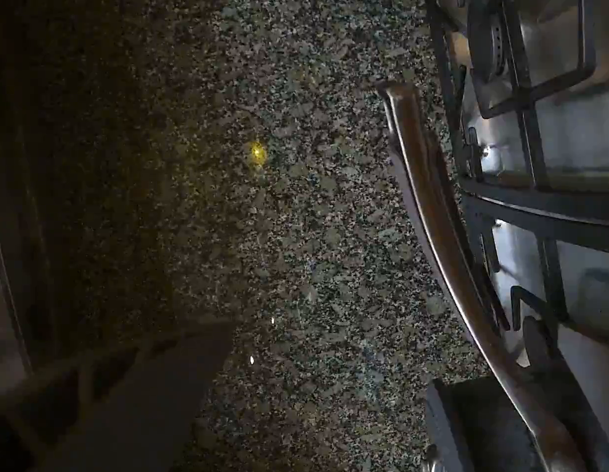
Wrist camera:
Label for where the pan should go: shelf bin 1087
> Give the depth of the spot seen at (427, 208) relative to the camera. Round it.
Approx. 0.17 m
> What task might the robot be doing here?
Possibly handling cookware by the stove.
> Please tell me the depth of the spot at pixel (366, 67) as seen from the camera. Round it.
Approx. 0.60 m
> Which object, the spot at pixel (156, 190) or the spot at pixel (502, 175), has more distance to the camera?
The spot at pixel (156, 190)
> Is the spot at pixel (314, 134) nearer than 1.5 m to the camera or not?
Yep
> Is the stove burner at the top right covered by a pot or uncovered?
Uncovered.
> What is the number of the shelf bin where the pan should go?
The pan should go in shelf bin 1087.
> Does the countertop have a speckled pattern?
Yes, it does.
